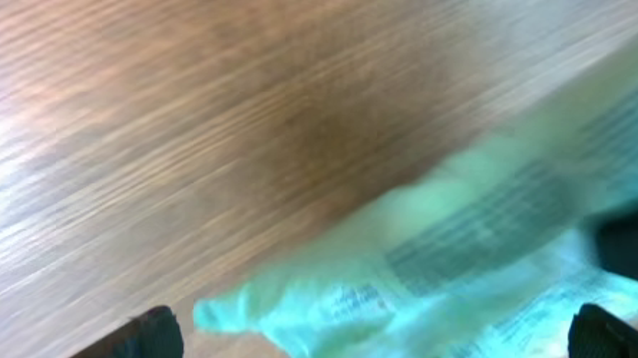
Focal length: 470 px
Taken left-right from the claw, the teal packet at (416, 308) is located 0.4 in to the right.
The remaining forward travel before the fingers are even with the teal packet at (416, 308) is 0.5 in.
